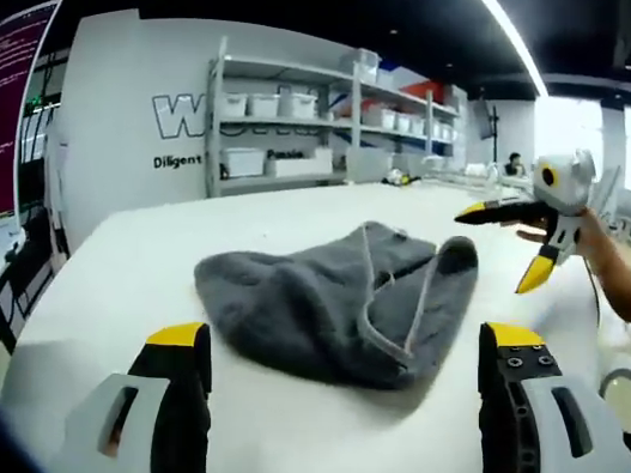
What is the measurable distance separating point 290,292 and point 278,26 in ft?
11.424

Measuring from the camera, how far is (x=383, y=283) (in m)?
0.330

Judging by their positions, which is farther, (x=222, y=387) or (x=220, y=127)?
(x=220, y=127)

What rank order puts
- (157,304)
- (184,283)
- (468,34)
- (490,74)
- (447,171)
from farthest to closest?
1. (490,74)
2. (468,34)
3. (447,171)
4. (184,283)
5. (157,304)

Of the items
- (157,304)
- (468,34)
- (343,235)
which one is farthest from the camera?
(468,34)

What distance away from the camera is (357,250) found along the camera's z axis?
0.364 metres

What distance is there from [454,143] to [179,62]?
4838 mm

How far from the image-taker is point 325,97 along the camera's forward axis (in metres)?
3.045

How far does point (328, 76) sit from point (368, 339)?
2.908 metres

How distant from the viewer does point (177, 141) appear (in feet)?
7.250

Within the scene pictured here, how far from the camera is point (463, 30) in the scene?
217.6cm

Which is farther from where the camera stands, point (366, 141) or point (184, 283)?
point (366, 141)

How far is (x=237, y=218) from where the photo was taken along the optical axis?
0.689 metres

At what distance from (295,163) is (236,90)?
3.667 ft

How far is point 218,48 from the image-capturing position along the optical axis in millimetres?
2126

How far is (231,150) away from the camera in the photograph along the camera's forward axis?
86.47 inches

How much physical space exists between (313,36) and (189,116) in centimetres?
202.0

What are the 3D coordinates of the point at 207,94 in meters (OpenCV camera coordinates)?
(-1.204, -1.481, 2.238)

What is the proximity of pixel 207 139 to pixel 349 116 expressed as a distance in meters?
1.946

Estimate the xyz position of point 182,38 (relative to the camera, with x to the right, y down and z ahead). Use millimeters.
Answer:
(-1541, -2068, 1845)

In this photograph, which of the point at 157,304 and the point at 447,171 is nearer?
the point at 157,304

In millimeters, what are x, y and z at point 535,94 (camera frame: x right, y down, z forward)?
(4926, -3165, 3392)

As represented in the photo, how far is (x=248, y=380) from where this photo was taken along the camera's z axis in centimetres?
18.6
